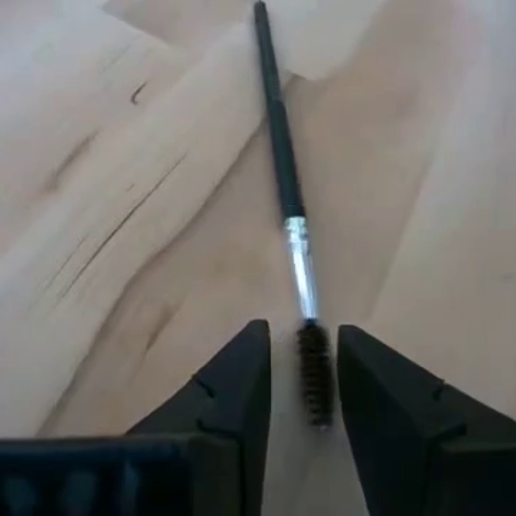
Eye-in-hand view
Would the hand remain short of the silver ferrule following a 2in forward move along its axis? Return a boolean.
false
